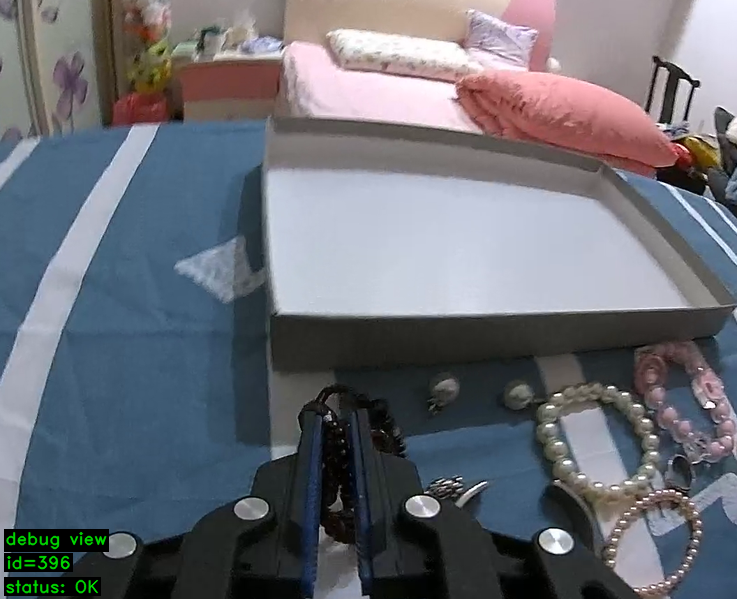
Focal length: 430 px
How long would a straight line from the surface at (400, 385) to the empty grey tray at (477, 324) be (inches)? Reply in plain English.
The distance separating the surface at (400, 385) and the empty grey tray at (477, 324) is roughly 1.6 inches.
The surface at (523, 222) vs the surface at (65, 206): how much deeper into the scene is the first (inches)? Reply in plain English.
The distance from the camera to the surface at (523, 222) exceeds that to the surface at (65, 206) by 2.6 inches.
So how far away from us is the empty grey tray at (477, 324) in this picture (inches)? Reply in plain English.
The distance between the lens and the empty grey tray at (477, 324) is 6.7 inches.
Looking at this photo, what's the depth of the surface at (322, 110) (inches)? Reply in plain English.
The surface at (322, 110) has a depth from the camera of 47.5 inches.
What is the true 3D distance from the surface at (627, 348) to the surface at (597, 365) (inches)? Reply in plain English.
The 3D distance between the surface at (627, 348) and the surface at (597, 365) comes to 1.3 inches.
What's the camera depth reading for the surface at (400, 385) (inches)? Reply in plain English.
From the viewpoint of this photo, the surface at (400, 385) is 7.0 inches away.
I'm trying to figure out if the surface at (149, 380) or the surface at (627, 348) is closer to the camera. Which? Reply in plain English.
When the surface at (149, 380) and the surface at (627, 348) are compared by distance to the camera, the closer is the surface at (149, 380).
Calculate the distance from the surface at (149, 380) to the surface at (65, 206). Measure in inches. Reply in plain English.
As the crow flies, the surface at (149, 380) to the surface at (65, 206) is 6.6 inches.
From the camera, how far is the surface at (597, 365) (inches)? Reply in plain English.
The surface at (597, 365) is at a depth of 8.2 inches.
